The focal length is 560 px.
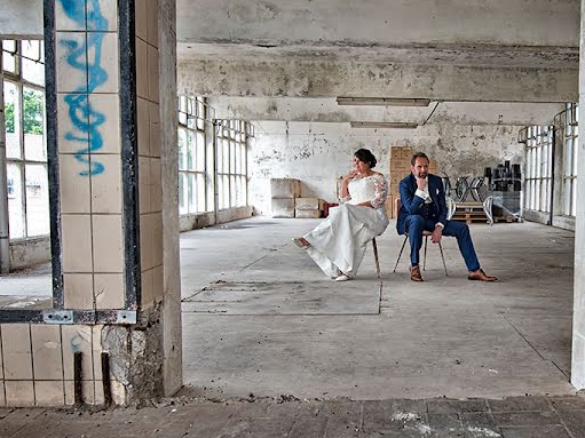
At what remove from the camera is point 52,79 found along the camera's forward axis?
8.02 feet

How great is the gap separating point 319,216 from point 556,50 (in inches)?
439

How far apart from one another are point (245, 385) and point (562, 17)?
202 inches

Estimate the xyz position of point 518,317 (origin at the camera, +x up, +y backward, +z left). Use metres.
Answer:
(-0.73, -3.93, -1.67)

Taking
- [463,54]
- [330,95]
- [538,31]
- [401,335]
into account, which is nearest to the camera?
[401,335]

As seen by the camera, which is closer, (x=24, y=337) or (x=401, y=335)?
(x=24, y=337)

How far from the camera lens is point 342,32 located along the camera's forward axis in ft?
19.2

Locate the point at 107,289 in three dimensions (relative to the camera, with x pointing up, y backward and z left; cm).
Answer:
(-30, -248, 76)

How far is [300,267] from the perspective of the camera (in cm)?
674

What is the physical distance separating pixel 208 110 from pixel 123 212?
38.0 ft

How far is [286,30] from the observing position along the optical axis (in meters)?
5.95

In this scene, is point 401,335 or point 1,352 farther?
point 401,335

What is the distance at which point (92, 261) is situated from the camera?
2.48 m

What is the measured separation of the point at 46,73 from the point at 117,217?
2.16ft

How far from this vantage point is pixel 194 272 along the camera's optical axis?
6459 mm

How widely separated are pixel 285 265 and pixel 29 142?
358cm

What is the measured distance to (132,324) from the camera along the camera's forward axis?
2.48 m

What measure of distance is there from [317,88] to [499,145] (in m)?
9.26

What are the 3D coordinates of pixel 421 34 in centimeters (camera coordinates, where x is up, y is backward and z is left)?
(193, -571, -136)

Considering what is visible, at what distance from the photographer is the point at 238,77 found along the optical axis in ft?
32.2

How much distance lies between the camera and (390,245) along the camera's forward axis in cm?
905

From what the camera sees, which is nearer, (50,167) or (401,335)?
(50,167)

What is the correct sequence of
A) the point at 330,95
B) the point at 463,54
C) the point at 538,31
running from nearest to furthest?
the point at 538,31
the point at 463,54
the point at 330,95
